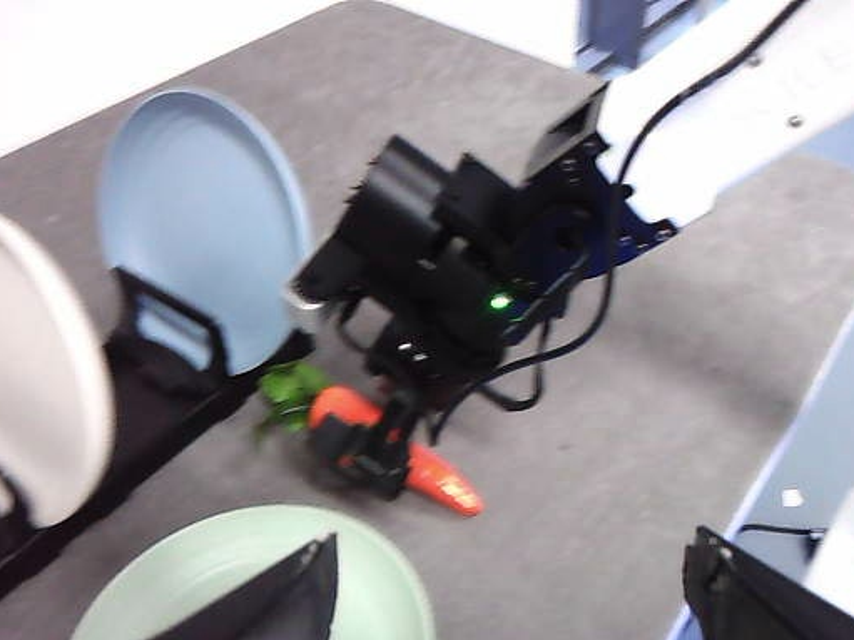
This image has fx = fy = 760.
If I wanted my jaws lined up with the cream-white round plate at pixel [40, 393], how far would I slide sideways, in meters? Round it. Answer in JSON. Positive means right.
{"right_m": -0.29}
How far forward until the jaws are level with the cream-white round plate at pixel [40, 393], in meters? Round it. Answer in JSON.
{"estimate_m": 0.33}
